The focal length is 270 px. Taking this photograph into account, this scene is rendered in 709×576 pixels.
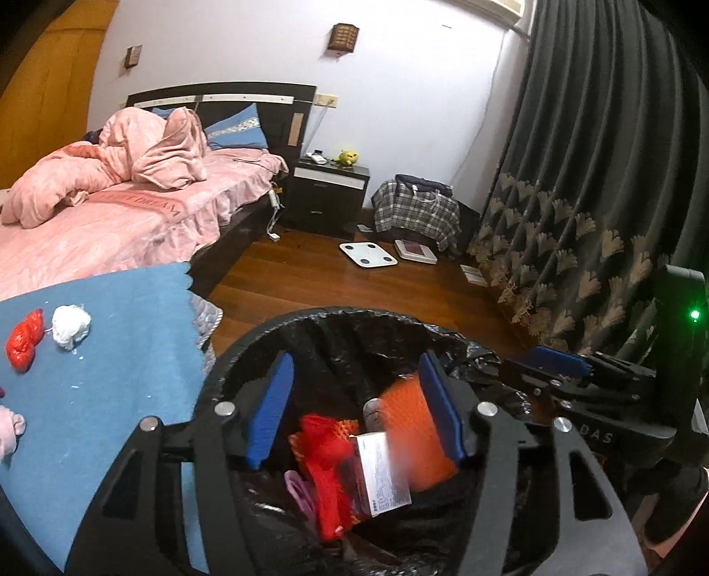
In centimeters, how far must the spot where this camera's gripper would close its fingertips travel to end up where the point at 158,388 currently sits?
20.1

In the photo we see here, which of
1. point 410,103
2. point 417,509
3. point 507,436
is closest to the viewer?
point 507,436

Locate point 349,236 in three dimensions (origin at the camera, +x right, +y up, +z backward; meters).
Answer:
(-0.048, 0.373, -1.821)

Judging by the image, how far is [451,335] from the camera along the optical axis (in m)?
0.352

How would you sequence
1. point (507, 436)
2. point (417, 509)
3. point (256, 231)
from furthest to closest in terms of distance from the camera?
point (256, 231) → point (417, 509) → point (507, 436)

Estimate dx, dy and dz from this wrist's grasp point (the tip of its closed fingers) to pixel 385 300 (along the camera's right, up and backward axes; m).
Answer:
(0.145, -0.010, -1.220)

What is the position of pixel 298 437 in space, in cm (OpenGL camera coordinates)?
(-7.0, -17.6, -29.1)

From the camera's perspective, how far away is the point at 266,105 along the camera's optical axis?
1584 mm

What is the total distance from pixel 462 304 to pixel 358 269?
634mm

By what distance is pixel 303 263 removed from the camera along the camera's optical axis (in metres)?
1.458

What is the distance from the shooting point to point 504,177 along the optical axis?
5.107 ft

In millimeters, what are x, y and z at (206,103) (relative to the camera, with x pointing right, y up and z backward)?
(-1191, 1498, -1532)

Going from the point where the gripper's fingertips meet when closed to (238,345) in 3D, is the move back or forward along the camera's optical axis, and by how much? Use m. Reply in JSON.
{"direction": "forward", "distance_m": 0.117}

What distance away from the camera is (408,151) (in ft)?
5.995

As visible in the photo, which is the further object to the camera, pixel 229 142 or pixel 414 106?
pixel 414 106

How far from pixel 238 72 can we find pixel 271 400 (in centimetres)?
238.2

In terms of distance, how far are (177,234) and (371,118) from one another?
1616mm

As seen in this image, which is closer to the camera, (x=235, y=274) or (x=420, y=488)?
(x=420, y=488)

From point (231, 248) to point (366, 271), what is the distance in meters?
0.738

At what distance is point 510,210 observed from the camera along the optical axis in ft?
4.938

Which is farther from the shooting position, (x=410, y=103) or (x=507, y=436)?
(x=410, y=103)

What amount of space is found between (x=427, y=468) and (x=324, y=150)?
6.680 feet

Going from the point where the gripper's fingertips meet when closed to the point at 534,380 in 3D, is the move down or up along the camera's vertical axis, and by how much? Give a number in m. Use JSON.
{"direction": "down", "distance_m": 0.023}

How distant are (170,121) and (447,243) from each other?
186.4cm

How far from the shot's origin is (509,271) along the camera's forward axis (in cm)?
145.8

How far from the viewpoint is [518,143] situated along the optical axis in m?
1.386

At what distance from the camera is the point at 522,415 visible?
23.8cm
